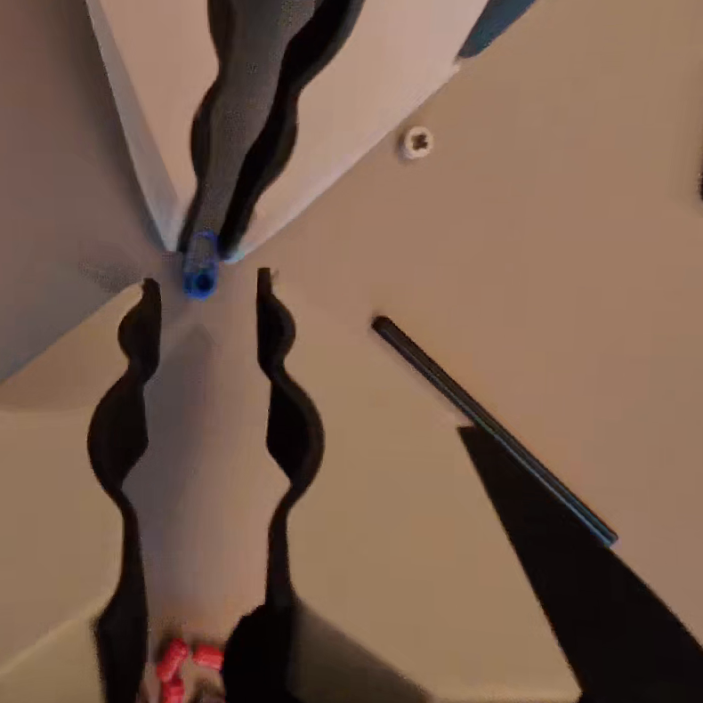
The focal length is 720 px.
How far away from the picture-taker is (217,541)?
0.180 metres

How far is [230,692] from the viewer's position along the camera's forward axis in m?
0.182

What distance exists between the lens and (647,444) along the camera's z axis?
0.225 metres

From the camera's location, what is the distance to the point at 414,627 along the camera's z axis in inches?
2.81

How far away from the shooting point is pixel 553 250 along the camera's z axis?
0.206 metres

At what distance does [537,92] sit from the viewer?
19.9cm
